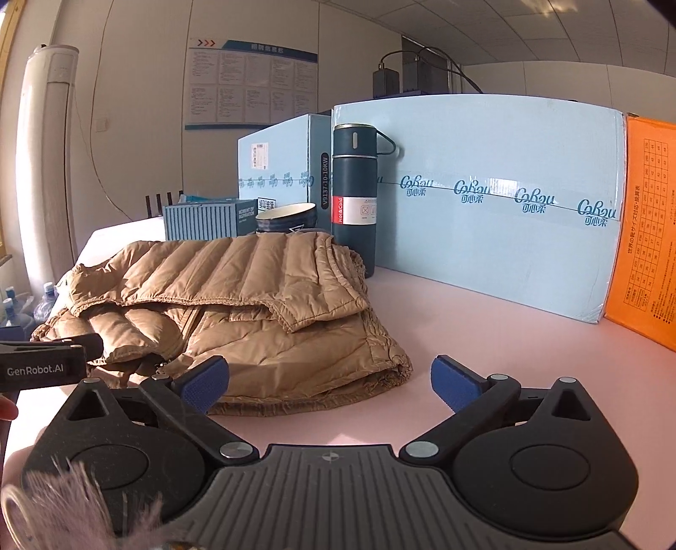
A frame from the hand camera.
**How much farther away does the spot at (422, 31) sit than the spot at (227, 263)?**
7.5 feet

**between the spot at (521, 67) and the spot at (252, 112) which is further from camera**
the spot at (521, 67)

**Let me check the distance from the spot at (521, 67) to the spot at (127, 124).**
14.4 feet

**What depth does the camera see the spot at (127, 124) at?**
5.4 feet

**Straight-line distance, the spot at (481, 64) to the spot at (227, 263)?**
15.5 feet

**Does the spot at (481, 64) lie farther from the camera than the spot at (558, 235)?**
yep

